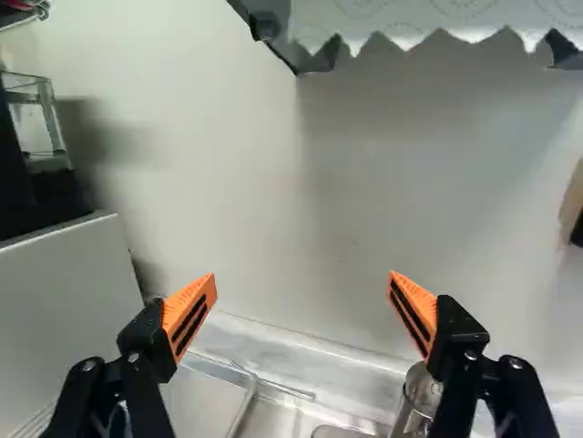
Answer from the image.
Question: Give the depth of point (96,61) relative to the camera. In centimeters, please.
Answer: ~34.9 cm

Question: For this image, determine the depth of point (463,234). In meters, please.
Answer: ~0.283 m

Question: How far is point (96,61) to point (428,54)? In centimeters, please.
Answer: ~50.1 cm

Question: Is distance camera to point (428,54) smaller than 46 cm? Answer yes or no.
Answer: Yes

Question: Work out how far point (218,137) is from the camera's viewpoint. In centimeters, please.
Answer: ~33.4 cm

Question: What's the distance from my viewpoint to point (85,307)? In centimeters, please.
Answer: ~32.2 cm

